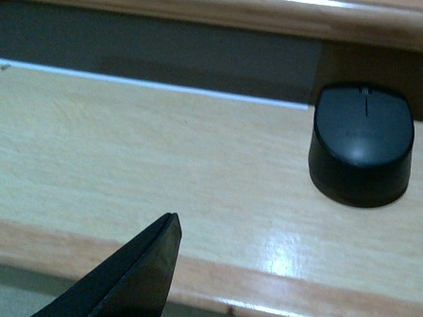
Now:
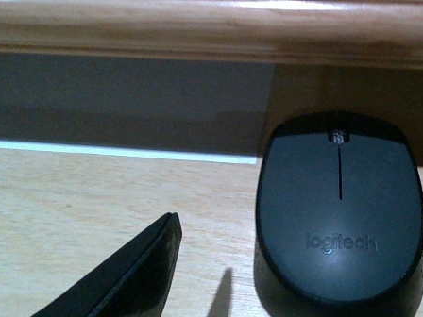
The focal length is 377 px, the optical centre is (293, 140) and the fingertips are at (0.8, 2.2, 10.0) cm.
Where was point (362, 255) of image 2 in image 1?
[376, 142]
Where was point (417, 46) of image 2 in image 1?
[419, 34]
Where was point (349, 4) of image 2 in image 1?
[383, 8]
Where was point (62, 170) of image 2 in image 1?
[178, 100]
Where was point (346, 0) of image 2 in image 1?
[381, 5]
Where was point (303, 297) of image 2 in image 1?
[342, 162]
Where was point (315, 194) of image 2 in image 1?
[351, 114]
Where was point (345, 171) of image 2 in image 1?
[369, 105]
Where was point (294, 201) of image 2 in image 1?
[338, 116]
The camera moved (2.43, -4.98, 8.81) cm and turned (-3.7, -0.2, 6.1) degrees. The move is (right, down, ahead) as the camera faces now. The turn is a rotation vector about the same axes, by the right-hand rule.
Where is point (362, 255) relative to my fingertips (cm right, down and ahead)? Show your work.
Same point in image 1: (376, 142)
Lens distortion: small
With the camera's turn undone = (376, 142) rotated by (3.7, 0.2, -6.1) degrees = (376, 109)
Parallax in y = 109 - 255 = -146 px
Pixels from centre = 109 - 140 = -31 px
Depth = (focal length * move down - pixels from centre * move ahead) / parallax = (377 * (-4.98) - (-31) * 8.81) / (-146) = (-1877.46 - (-273.11)) / (-146) = -1604.35 / (-146) = 11.0 cm
Right of the camera = (x - centre x) * depth / focal length = (362 - 293) * 11.0 / 377 = 2.0 cm
Down from the camera = (y - centre y) * depth / focal length = (255 - 140) * 11.0 / 377 = 3.4 cm
From the fingertips = (right, down, depth) - fingertips = (2.0, 3.4, 11.0) - (0.8, 2.2, 10.0) = (1.2, 1.2, 1.0) cm
Between the fingers? maybe
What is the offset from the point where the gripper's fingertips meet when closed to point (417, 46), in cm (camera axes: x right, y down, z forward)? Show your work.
Same point in image 1: (419, 34)
Lens distortion: small
With the camera's turn undone = (419, 34) rotated by (3.7, 0.2, -6.1) degrees = (410, -6)
Parallax in y = -6 - 46 = -52 px
Pixels from centre = -6 - 140 = -146 px
Depth = (focal length * move down - pixels from centre * move ahead) / parallax = (377 * (-4.98) - (-146) * 8.81) / (-52) = (-1877.46 - (-1286.26)) / (-52) = -591.2 / (-52) = 11.4 cm
Right of the camera = (x - centre x) * depth / focal length = (417 - 293) * 11.4 / 377 = 3.7 cm
Down from the camera = (y - centre y) * depth / focal length = (46 - 140) * 11.4 / 377 = -2.8 cm
From the fingertips = (right, down, depth) - fingertips = (3.7, -2.8, 11.4) - (0.8, 2.2, 10.0) = (2.9, -5.0, 1.4) cm
Between the fingers? no
